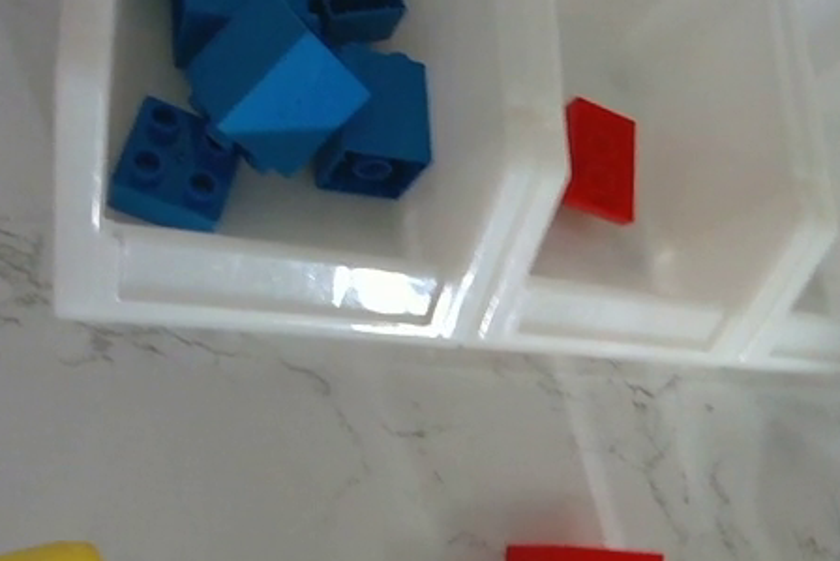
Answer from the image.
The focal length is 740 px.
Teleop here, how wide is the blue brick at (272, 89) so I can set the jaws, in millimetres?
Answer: 43 millimetres
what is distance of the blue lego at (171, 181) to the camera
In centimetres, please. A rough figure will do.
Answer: 22 centimetres
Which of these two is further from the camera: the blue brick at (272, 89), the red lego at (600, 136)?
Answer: The red lego
